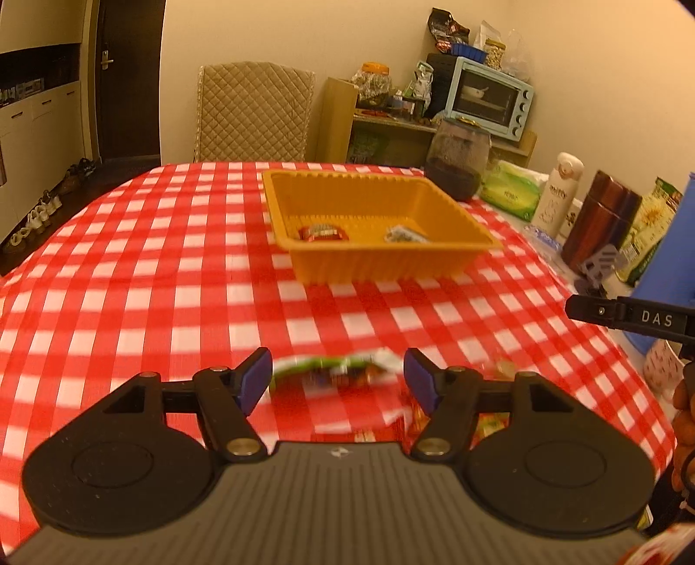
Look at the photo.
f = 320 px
Q: How far is pixel column 481, row 520 from where the picture was taken?
a) 5.0 inches b) 2.2 inches c) 1.5 inches d) 3.3 inches
A: c)
Q: I'd like to know which is nearer the camera: pixel column 139, row 101 or pixel column 303, row 123.
a) pixel column 303, row 123 b) pixel column 139, row 101
A: a)
Q: Tell me if pixel column 465, row 307 is farther away than pixel column 220, row 344.
a) No b) Yes
A: b)
Q: whether pixel column 304, row 237 is farther from the viewer than pixel column 290, row 70
a) No b) Yes
A: a)
Q: Distance of pixel column 303, row 123 relative to pixel column 481, row 520?
a) 102.9 inches b) 50.1 inches
A: b)
Q: Could you tell me how far apart pixel column 465, row 307 and pixel column 220, row 344 really are?
a) 6.5 inches b) 10.8 inches
A: b)
